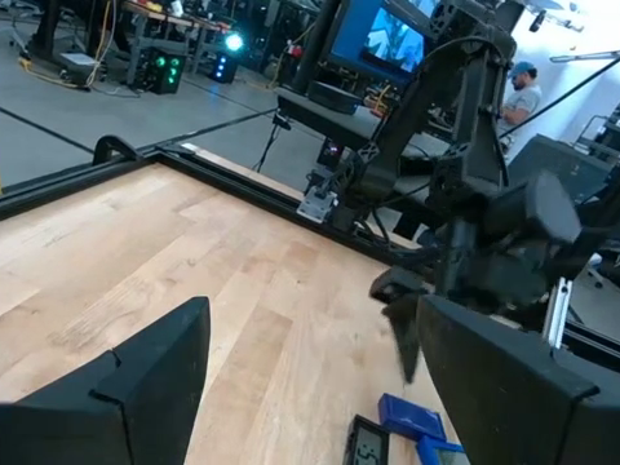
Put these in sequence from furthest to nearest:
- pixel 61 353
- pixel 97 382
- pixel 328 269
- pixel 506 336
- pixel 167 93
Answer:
1. pixel 167 93
2. pixel 328 269
3. pixel 61 353
4. pixel 506 336
5. pixel 97 382

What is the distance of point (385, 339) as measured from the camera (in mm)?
537

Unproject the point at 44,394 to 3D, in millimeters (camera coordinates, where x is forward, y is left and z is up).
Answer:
(57, 39, -24)

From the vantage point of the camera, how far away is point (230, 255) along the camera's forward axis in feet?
1.86

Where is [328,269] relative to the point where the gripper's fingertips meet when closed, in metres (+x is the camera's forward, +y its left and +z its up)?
(0.536, -0.026, -0.036)

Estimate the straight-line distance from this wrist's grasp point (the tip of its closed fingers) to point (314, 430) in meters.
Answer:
0.30

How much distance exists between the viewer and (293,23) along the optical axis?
5.44 m

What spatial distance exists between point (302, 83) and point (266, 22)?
15.001 ft

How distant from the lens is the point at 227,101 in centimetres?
519.0

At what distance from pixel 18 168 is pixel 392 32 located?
204.2 cm

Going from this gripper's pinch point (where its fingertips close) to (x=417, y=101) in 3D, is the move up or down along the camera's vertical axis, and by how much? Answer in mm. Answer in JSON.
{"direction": "up", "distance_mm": 216}

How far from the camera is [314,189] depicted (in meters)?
0.86

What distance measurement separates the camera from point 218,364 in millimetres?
386

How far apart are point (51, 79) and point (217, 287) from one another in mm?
4002

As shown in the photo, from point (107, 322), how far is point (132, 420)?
359 millimetres

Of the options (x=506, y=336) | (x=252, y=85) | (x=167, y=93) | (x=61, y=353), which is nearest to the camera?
(x=506, y=336)

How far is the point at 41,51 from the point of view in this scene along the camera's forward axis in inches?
141.71

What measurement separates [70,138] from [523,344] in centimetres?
313.3

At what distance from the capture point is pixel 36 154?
233.1 centimetres

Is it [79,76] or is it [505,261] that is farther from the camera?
[79,76]

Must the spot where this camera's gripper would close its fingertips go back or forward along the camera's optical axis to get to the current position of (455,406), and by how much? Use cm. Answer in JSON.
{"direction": "back", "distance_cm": 1.9}

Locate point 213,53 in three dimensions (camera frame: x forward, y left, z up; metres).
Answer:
(5.361, 1.260, 2.327)

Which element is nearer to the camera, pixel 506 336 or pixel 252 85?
pixel 506 336

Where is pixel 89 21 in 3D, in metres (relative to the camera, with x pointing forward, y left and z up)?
(3.825, 2.110, 2.025)

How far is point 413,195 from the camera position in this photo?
0.99 meters

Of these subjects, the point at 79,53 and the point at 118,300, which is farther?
the point at 79,53

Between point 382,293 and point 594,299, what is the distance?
13.531ft
